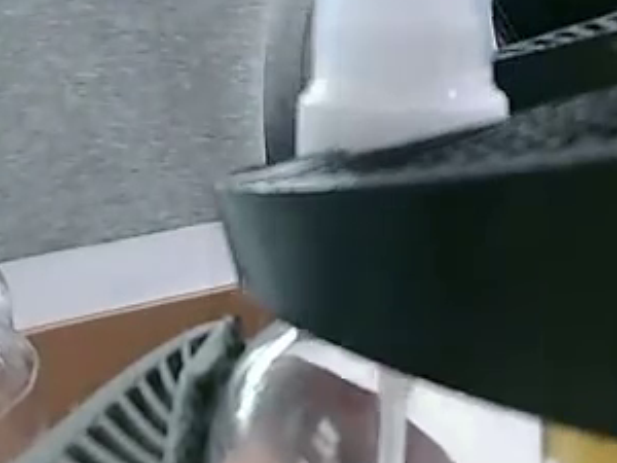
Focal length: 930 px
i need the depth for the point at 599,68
118 millimetres
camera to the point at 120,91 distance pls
470 millimetres
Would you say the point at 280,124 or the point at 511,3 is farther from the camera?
the point at 511,3
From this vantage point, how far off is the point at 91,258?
507 millimetres
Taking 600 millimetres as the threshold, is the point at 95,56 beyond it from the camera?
no
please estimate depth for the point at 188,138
504 millimetres
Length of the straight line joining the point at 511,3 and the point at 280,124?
1893 millimetres
